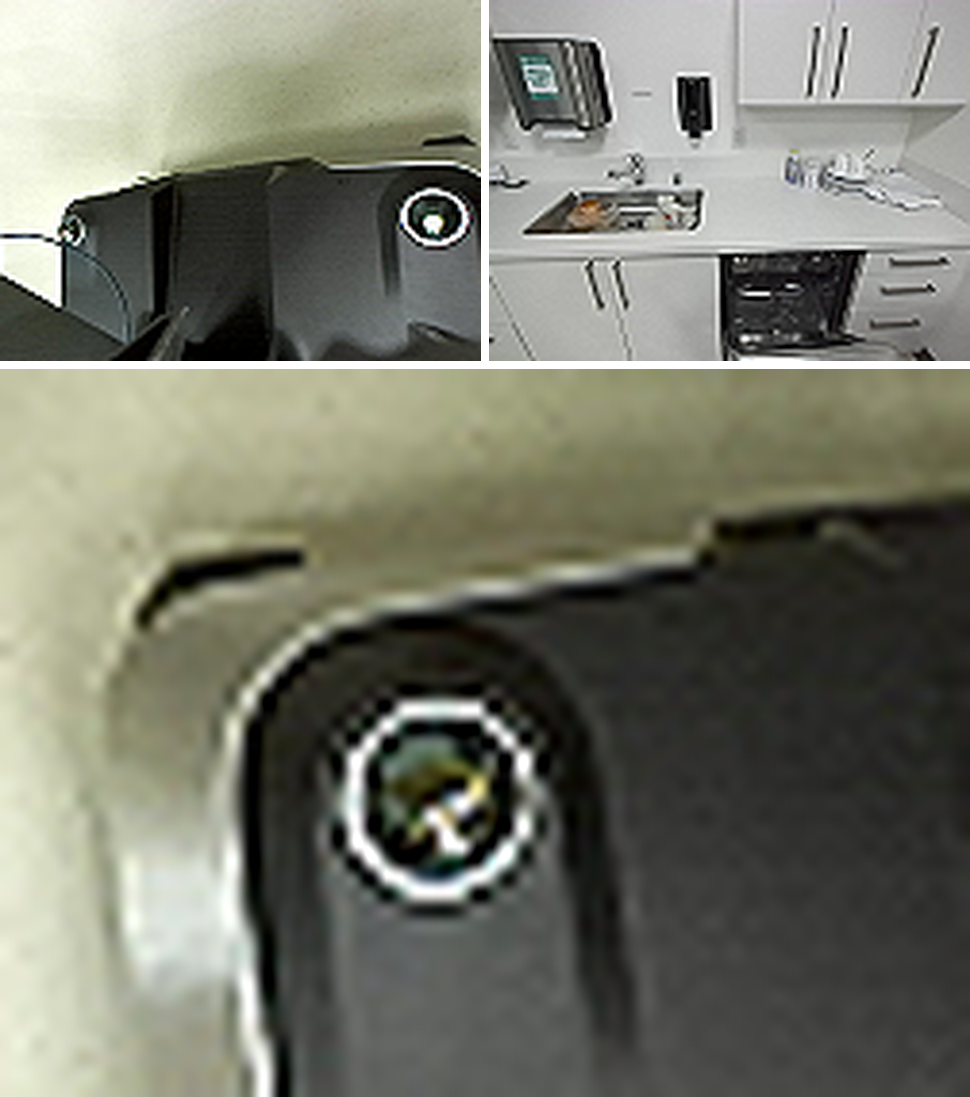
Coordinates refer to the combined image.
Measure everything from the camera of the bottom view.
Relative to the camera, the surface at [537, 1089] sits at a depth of 39.7 centimeters.
